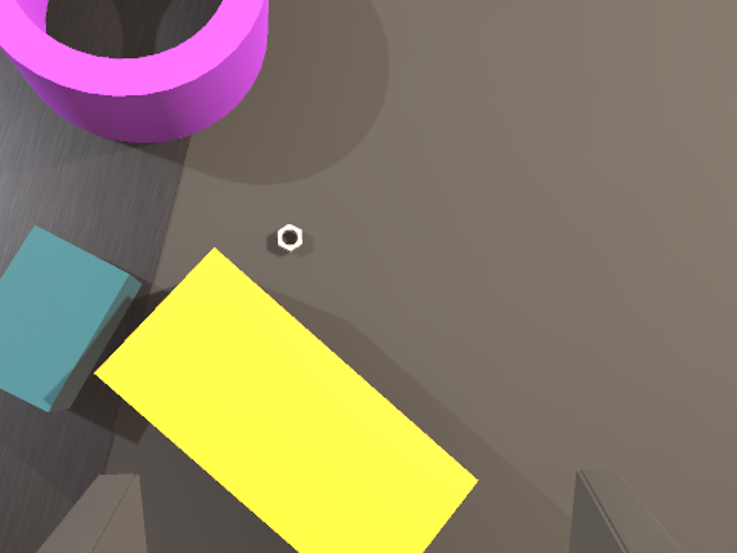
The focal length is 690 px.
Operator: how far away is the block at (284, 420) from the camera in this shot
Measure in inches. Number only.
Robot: 8.9
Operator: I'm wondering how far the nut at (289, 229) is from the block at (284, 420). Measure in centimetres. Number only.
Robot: 8.5
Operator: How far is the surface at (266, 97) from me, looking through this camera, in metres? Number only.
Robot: 0.290
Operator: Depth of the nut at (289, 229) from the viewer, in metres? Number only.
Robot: 0.279
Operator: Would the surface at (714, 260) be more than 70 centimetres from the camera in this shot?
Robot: nope
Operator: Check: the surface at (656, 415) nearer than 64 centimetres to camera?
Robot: yep
